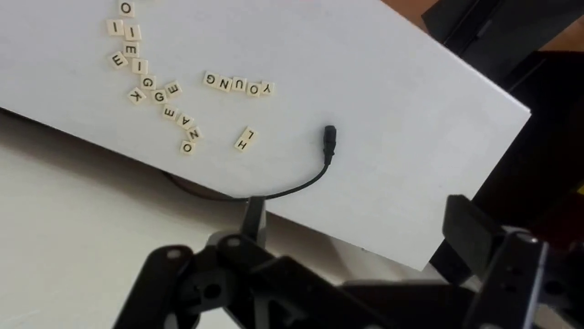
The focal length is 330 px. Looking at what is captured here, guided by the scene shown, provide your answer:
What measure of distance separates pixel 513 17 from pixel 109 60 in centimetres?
128.5

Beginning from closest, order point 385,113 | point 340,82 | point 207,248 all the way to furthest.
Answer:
point 207,248 < point 340,82 < point 385,113

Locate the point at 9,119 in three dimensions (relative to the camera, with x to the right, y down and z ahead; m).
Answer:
(-0.428, -0.072, 0.504)

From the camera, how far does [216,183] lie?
0.521 m

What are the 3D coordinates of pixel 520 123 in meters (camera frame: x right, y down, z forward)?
(0.406, -0.078, 0.602)

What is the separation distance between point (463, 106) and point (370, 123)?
0.166 metres

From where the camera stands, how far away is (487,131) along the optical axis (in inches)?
23.38

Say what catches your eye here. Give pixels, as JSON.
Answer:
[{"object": "black power cord", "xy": [296, 188]}]

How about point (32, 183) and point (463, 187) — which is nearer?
point (32, 183)

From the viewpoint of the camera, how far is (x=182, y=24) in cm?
43.6

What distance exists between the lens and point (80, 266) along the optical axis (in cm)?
38.3

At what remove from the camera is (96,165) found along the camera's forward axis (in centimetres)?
52.6

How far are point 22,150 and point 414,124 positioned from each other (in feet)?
1.933

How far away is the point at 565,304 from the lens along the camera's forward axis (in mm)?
114

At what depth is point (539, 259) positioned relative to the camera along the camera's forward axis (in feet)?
0.335

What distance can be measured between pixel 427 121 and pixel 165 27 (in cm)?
42.3

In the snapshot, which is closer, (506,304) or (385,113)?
(506,304)

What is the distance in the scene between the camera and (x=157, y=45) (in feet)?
1.437
